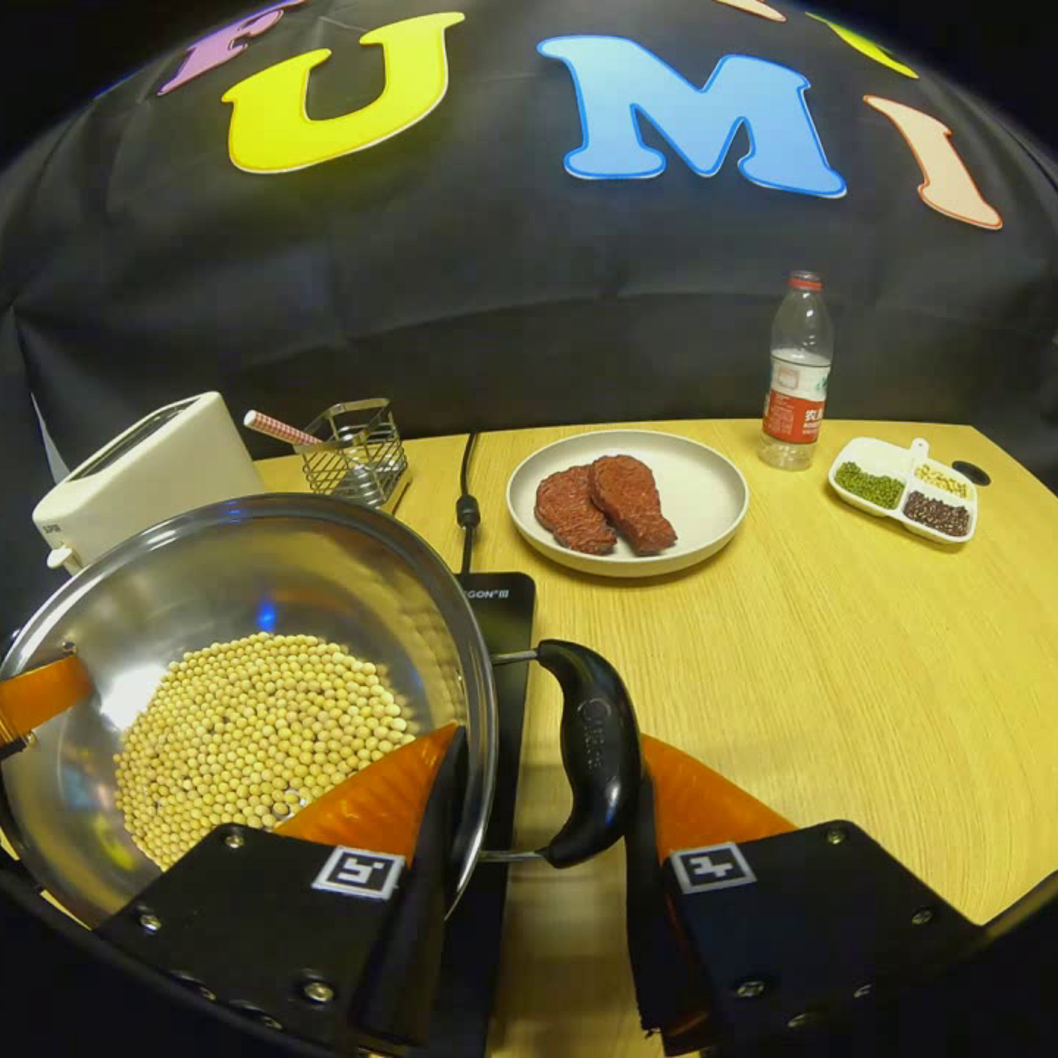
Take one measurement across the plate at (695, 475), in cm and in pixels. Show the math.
True span: about 20.1 cm
Opposite edges: (507, 503), (747, 503)
Span in pixels = 747 - 507 = 240 px
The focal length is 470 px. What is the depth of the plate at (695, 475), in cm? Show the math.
Depth = focal length * true span / span in pixels = 470 * 20.1 / 240 = 39.4 cm
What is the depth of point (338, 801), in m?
0.086
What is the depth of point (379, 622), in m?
0.207
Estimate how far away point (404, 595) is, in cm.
18.8
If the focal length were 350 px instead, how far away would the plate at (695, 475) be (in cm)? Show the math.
Depth = focal length * true span / span in pixels = 350 * 20.1 / 240 = 29.3 cm
